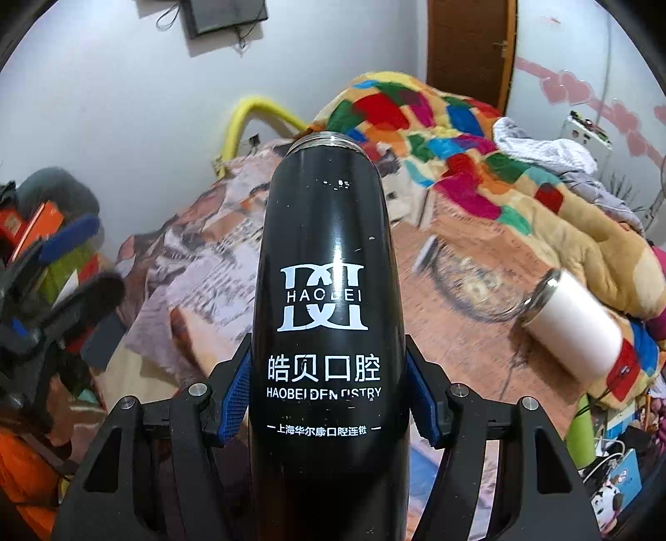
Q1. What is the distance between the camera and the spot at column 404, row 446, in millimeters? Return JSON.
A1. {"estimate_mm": 68}

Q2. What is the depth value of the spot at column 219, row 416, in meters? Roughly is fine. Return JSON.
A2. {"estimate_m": 0.06}

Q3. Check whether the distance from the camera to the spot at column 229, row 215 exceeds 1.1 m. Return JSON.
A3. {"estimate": false}

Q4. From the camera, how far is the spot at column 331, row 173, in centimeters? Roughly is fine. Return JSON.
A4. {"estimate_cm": 10}

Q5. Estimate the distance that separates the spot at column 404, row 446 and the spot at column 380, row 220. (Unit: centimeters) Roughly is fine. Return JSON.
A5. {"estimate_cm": 8}

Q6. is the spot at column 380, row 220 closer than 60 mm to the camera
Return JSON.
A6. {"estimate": false}

